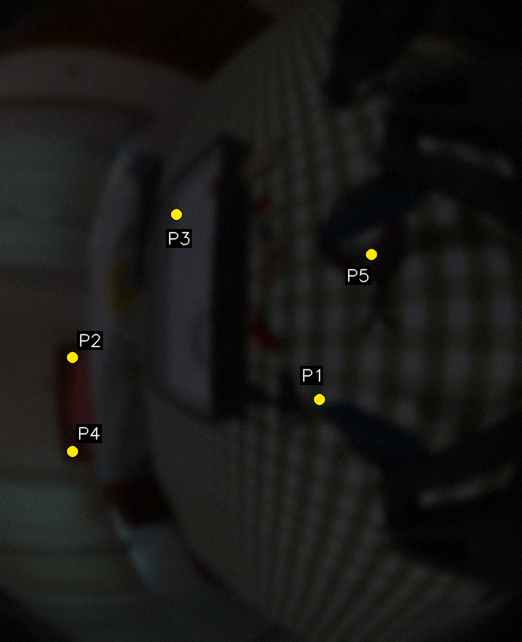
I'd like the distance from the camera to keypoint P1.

17.5cm

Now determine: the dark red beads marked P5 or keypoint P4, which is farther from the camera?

Keypoint P4

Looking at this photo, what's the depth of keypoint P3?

39.7cm

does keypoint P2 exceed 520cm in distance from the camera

No

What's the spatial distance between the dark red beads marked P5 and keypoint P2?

306.6cm

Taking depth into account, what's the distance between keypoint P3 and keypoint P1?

38.3cm

